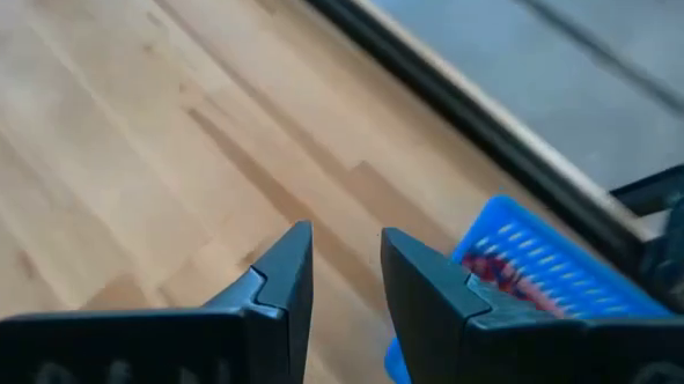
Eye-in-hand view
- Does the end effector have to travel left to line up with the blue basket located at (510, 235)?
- No
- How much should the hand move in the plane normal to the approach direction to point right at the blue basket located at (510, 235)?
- Right: 9.8 cm and down: 5.2 cm
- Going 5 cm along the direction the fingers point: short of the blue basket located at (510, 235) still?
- Yes
